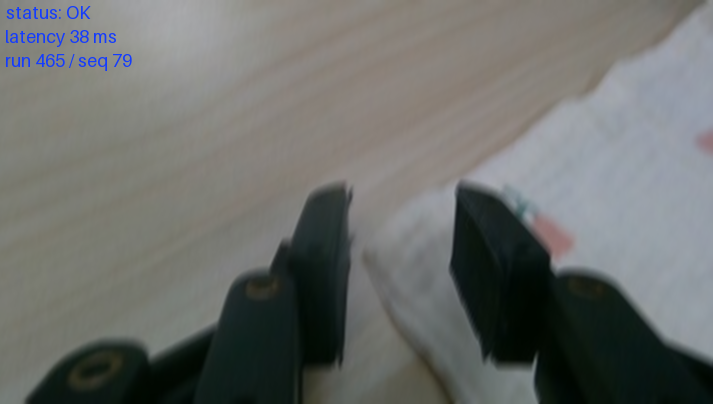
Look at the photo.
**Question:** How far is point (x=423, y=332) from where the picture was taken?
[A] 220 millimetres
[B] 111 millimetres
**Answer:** [B]

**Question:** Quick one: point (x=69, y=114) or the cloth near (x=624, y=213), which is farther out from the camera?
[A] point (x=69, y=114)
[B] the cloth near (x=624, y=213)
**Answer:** [B]

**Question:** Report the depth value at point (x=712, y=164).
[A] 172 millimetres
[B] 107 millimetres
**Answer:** [A]

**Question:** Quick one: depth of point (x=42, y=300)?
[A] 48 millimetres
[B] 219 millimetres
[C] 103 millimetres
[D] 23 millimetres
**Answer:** [C]

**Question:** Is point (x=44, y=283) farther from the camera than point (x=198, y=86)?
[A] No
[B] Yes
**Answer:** [A]

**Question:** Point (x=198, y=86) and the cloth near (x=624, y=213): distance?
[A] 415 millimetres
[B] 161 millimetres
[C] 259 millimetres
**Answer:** [B]

